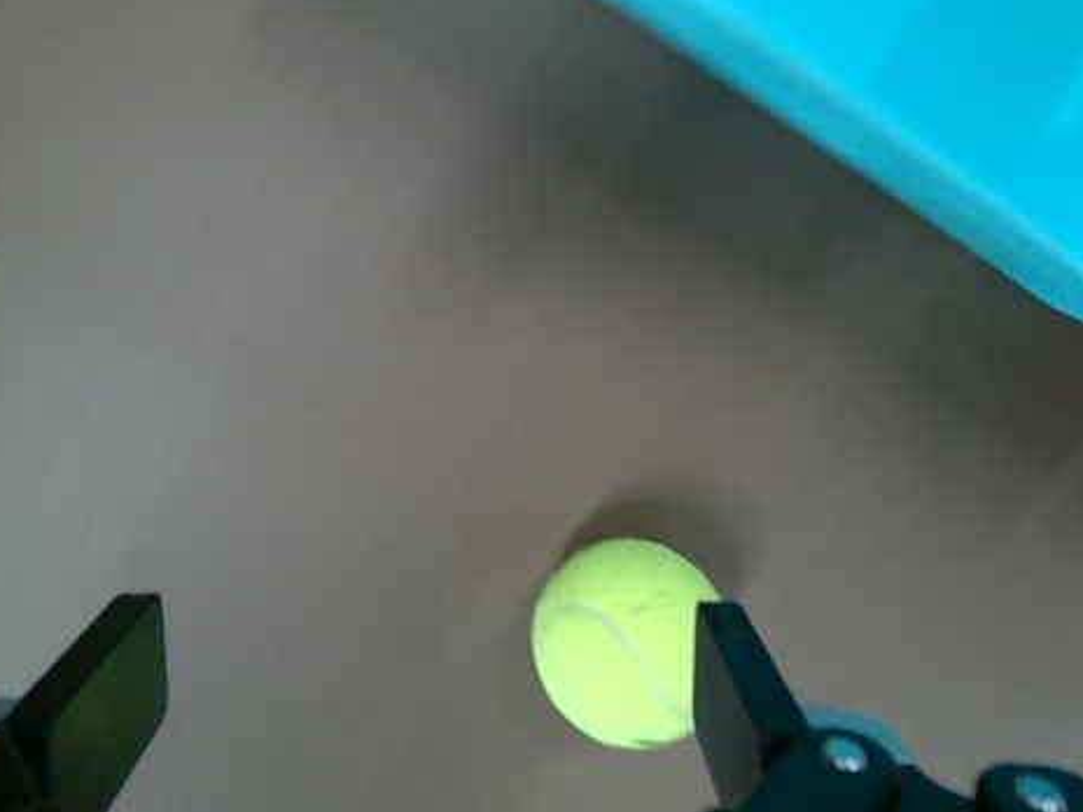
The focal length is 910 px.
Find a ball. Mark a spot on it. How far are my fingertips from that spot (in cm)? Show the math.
Where the fingertips would meet: at (436, 621), depth ≈ 16.4 cm
Ball: at (622, 640), depth ≈ 28.4 cm
Ahead = object depth - fingertip depth = 28.4 - 16.4 = 12.0 cm
Right of the fingertips ≈ 5.1 cm
Down from the fingertips ≈ 5.0 cm
Total distance = √(ahead² + right² + down²) = √(12.0² + 5.1² + 5.0²) = 14.0 cm
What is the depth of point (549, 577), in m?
0.335
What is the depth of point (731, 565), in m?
0.336
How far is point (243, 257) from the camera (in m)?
0.307
